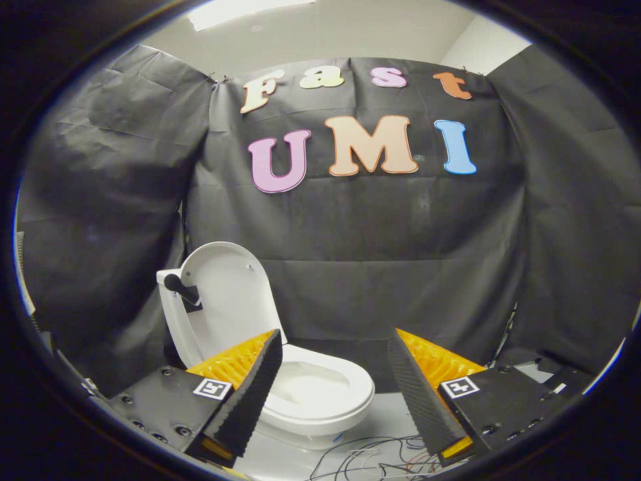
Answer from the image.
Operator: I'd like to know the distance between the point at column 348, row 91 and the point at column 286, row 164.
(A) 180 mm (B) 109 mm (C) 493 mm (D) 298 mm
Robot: C
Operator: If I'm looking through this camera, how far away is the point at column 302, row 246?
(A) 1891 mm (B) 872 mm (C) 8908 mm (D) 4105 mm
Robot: B
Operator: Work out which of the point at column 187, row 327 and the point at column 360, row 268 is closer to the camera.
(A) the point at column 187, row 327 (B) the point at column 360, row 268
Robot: A
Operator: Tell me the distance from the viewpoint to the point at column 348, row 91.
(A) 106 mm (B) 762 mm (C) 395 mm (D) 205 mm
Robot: B
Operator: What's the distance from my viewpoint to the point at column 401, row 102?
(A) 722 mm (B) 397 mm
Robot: A
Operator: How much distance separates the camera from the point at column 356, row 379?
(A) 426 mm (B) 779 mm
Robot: A
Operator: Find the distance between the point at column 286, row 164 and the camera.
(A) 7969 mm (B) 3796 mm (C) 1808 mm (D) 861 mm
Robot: D
